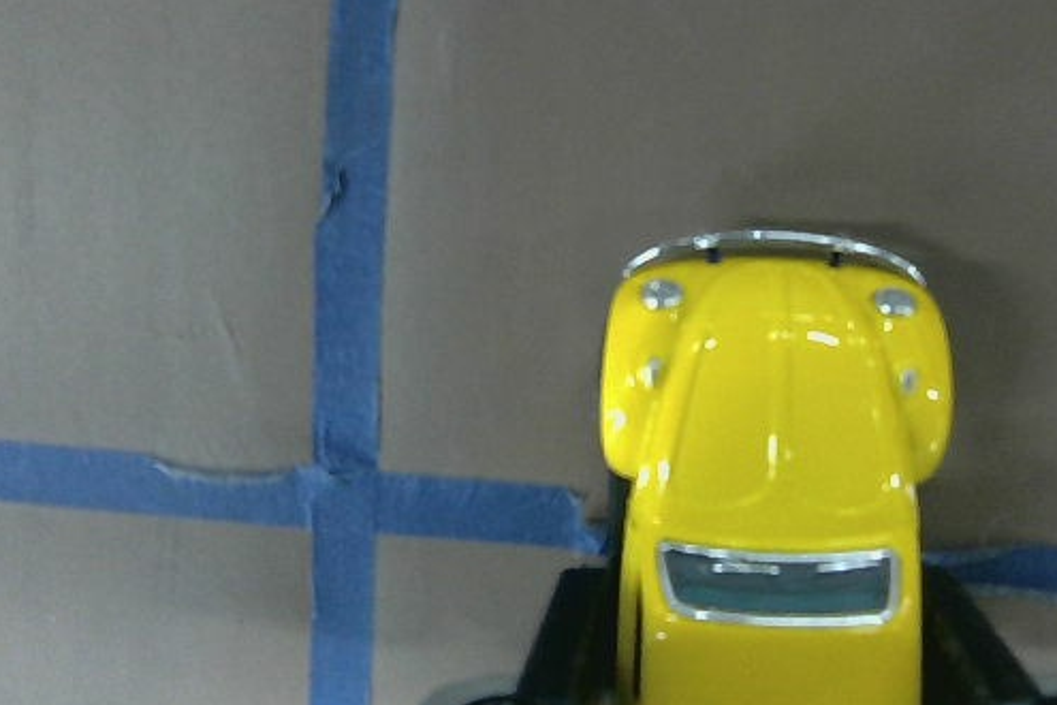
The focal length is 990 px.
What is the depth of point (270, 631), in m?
0.160
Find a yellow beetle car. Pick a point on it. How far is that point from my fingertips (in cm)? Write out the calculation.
Where the fingertips would meet: pixel (753, 626), depth ≈ 16.0 cm
Yellow beetle car: pixel (778, 383), depth ≈ 12.9 cm
Forward = object depth − fingertip depth = 12.9 − 16.0 = -3.1 cm
Right of the fingertips ≈ 0.1 cm
Down from the fingertips ≈ -4.3 cm
Total distance = √(forward² + right² + down²) = √((-3.1)² + 0.1² + (-4.3)²) = 5.3 cm
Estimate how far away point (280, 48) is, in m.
0.150
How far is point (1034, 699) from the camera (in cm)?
11.0
